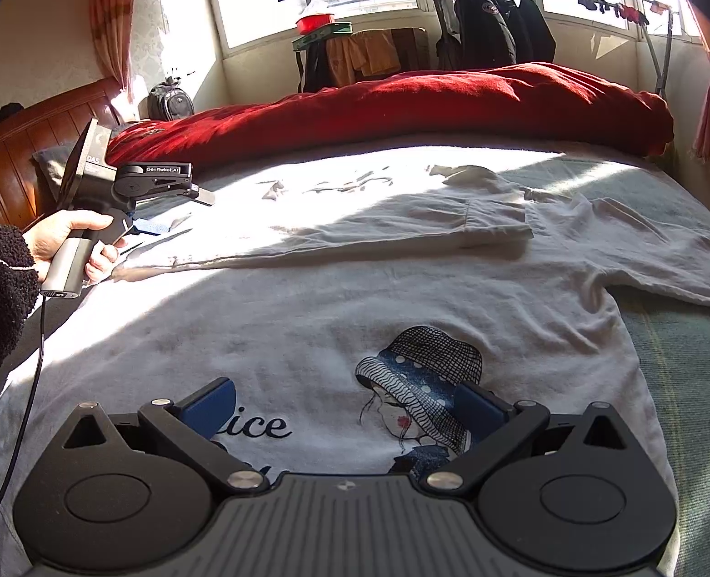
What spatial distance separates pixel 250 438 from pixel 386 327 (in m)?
0.091

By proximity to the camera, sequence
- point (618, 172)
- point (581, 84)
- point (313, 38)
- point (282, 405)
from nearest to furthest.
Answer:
point (282, 405) < point (618, 172) < point (581, 84) < point (313, 38)

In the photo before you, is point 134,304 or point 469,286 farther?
point 134,304

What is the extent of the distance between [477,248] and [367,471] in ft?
0.554

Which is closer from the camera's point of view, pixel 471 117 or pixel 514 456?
pixel 514 456

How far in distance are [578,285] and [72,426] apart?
25.2 centimetres

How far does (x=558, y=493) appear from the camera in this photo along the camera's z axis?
4.5 centimetres

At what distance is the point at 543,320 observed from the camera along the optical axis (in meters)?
0.168

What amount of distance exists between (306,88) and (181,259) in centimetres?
174.3

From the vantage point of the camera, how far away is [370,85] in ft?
1.992

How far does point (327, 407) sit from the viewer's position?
147 mm

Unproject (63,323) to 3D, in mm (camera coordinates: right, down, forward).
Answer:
(-307, 32, 257)

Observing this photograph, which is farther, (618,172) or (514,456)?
(618,172)

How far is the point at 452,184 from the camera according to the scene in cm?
34.4

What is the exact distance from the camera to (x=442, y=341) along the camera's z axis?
0.167m

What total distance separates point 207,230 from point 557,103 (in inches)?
24.90

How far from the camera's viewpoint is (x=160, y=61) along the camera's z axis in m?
1.556

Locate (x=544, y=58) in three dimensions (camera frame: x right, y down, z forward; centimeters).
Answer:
(103.7, -126.3, 130.8)

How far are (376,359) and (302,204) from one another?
0.239m

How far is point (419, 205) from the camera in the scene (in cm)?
29.4

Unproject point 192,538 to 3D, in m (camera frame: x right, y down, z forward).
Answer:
(-0.024, 0.037, 0.036)

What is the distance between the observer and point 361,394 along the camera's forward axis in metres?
0.150

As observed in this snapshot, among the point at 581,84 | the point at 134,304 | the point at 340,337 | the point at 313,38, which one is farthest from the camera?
the point at 313,38
